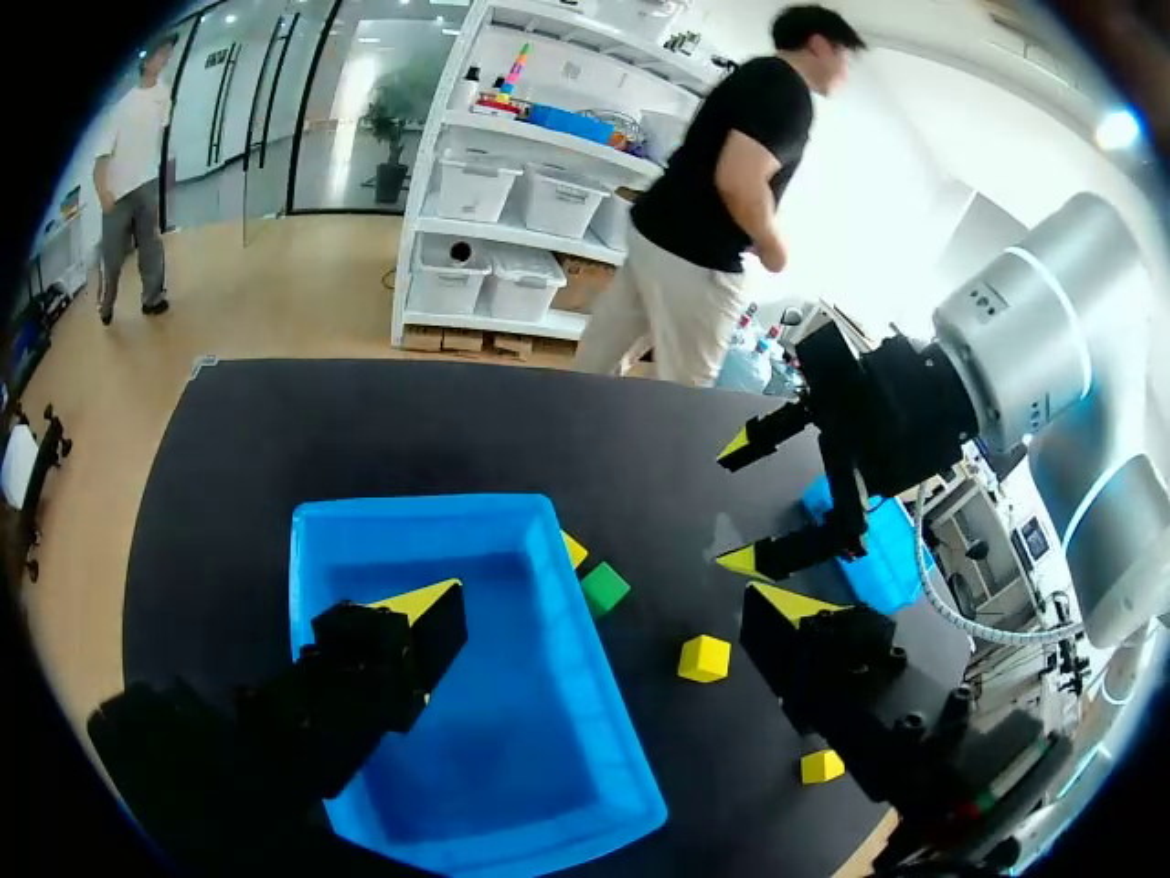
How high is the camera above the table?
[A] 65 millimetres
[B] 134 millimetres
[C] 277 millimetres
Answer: [C]
